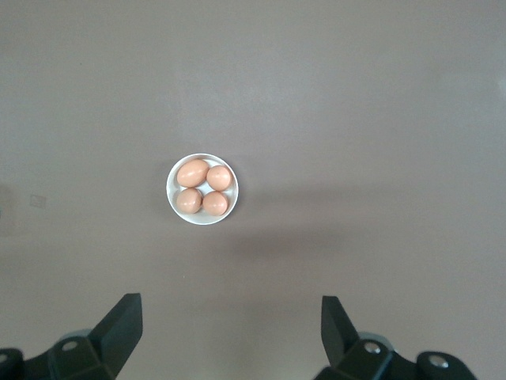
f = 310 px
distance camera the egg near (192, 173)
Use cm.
About 50.7cm

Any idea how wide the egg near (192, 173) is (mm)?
About 45mm

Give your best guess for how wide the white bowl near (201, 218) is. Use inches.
About 4.7in

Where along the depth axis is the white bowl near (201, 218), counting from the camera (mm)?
About 519mm

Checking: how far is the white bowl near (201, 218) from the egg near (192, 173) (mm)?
About 76mm

